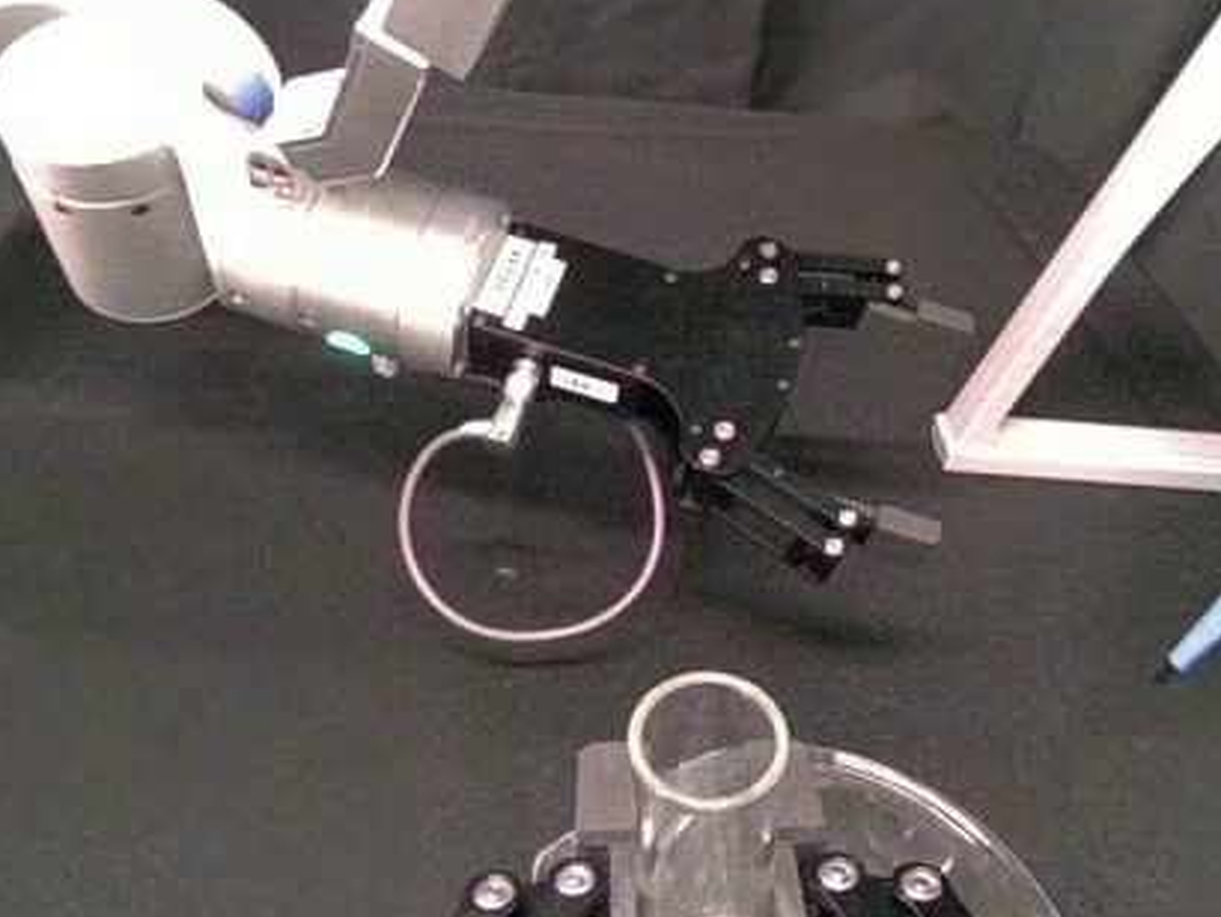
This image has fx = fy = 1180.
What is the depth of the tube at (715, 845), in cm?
14.1
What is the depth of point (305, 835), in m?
0.336
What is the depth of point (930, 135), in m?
0.772
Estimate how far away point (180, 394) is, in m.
0.482
